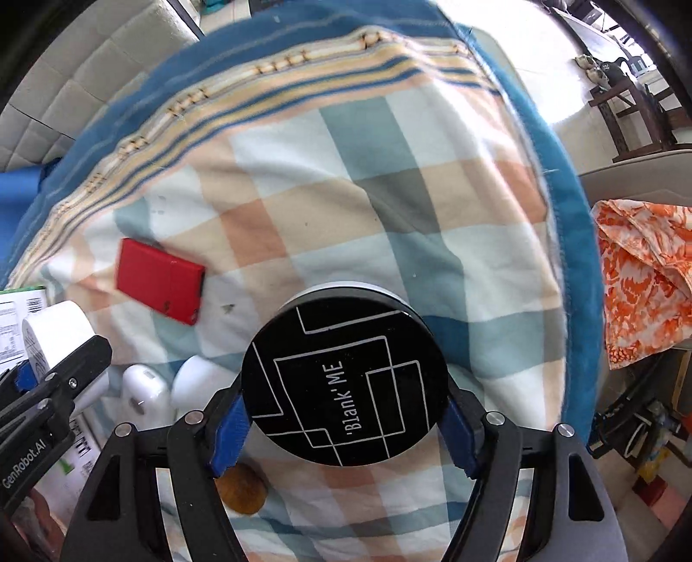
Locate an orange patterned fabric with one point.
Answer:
[645,277]

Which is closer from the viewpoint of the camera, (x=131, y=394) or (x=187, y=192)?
(x=187, y=192)

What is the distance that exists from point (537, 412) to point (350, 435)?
10.5 cm

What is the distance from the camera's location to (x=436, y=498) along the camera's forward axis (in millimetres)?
123

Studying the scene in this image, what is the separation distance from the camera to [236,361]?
0.118m

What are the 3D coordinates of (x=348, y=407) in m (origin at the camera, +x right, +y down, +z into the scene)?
(0.002, 0.040, 0.089)

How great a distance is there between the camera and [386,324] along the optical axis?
8.1 cm

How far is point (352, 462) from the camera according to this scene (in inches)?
3.82

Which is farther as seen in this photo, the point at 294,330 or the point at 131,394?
the point at 131,394

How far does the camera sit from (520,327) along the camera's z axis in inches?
3.95

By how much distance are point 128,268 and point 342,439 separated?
13.6 cm

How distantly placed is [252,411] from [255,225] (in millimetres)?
75

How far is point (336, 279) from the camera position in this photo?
0.107 meters

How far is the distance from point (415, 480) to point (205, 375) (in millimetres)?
128

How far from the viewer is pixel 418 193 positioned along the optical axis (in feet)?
0.303

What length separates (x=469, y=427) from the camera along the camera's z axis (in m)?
0.070

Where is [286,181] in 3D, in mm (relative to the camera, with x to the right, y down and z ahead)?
(-22, -44, 97)

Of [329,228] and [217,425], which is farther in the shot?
[329,228]
